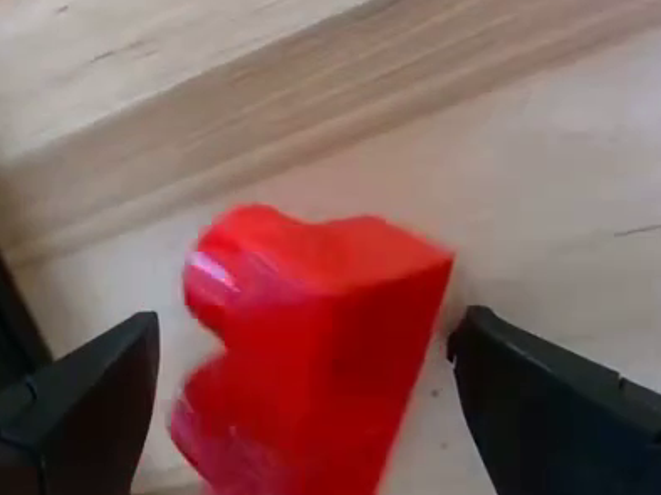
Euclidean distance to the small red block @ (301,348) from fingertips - 2.6 cm.
